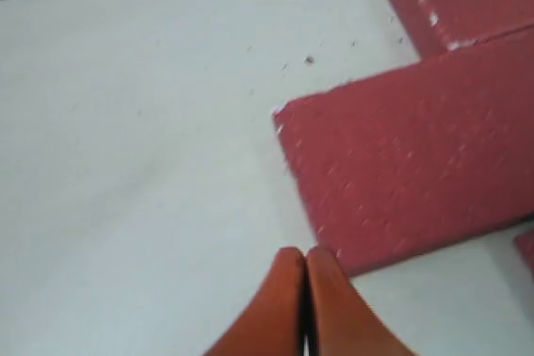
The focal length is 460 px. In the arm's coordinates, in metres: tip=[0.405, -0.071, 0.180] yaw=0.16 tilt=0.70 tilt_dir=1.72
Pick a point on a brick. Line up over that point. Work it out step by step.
Brick: at (417, 158)
Where the gripper would land: (298, 309)
Error right in the image ~ 0.072 m
Error up in the image ~ 0.088 m
Image right, in the arm's axes = (cos(yaw), sin(yaw)) = (cos(0.16), sin(0.16)) = (0.987, 0.159)
Image up, in the arm's axes = (-sin(yaw), cos(yaw)) = (-0.159, 0.987)
Move = error right * image right + error up * image up = 0.072 * (0.987, 0.159) + 0.088 * (-0.159, 0.987) = (0.057, 0.098) m
Goal = tip + move = (0.405, -0.071) + (0.057, 0.098) = (0.462, 0.027) m
Length of the move = sqrt(0.057**2 + 0.098**2) = 0.113 m
Lined up before the move (within 0.02 m)? 0.113 >= 0.02, so no
